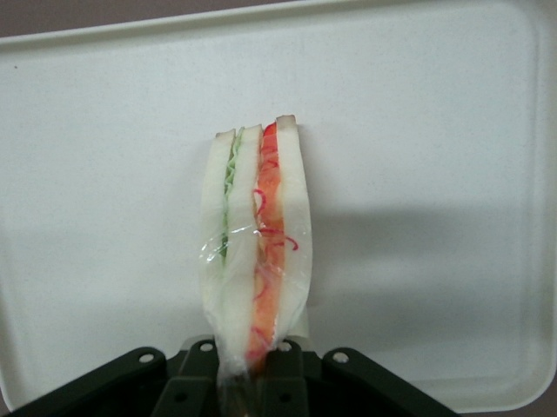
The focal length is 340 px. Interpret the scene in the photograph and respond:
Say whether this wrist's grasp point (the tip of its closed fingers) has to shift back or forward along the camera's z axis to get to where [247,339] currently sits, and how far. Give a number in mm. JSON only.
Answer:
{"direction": "back", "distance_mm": 45}

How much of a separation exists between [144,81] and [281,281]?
0.158 metres

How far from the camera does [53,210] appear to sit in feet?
0.738

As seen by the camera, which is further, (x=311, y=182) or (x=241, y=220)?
(x=311, y=182)

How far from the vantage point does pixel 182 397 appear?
0.086 meters

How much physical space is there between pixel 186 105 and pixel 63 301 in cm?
16.3

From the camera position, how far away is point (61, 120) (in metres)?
0.214

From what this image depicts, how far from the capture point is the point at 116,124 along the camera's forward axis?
0.700ft

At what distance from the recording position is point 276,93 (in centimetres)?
20.6

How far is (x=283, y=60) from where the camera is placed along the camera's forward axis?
0.203 m

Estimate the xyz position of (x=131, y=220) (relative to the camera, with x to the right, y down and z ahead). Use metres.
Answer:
(-0.099, 0.005, 0.224)

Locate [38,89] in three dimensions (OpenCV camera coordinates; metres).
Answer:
(-0.152, -0.078, 0.211)

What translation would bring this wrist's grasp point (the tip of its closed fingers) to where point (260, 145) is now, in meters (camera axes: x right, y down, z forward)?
(0.001, -0.090, 0.023)

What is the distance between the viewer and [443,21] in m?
0.195

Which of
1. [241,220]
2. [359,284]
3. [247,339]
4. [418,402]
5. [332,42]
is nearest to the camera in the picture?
[418,402]

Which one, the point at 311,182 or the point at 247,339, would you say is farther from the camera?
the point at 311,182

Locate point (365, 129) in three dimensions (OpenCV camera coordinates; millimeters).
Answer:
(52, -51, 207)

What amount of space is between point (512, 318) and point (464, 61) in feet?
0.552

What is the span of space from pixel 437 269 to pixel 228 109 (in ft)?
0.555

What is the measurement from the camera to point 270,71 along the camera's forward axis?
0.204 m

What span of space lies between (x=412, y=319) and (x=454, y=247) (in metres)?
0.056

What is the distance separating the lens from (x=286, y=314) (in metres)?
0.124

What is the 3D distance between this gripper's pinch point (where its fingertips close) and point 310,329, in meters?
0.079

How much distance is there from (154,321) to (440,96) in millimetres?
238

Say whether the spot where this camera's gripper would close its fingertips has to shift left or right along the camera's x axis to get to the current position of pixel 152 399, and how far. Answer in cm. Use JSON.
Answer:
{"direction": "left", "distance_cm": 2.8}

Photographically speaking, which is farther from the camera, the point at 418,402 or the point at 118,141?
the point at 118,141

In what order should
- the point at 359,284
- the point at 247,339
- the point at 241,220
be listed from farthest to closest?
the point at 359,284
the point at 241,220
the point at 247,339
